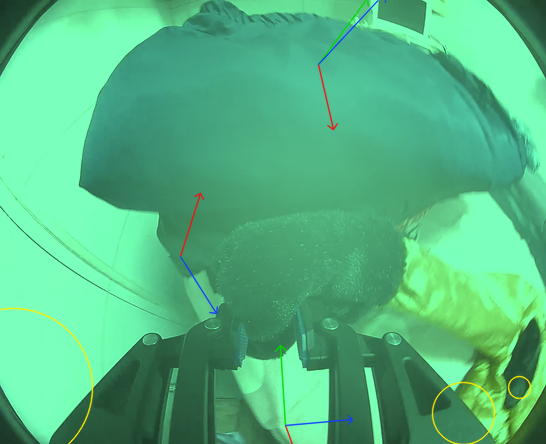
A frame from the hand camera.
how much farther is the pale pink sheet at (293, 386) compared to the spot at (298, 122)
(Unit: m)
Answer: 0.132 metres.
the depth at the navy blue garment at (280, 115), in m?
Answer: 0.073 metres.
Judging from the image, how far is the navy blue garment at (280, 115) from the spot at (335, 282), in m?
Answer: 0.076 metres.
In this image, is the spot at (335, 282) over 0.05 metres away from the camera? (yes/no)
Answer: Yes.
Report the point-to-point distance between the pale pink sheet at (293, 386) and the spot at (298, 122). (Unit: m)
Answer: 0.272 metres.
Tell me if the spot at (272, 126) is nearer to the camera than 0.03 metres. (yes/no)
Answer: No.
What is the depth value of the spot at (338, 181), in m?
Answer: 0.100 metres.
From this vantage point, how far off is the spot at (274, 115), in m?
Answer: 0.073 metres.
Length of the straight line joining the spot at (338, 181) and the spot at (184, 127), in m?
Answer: 0.076 metres.
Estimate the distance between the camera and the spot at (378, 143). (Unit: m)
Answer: 0.083 metres.
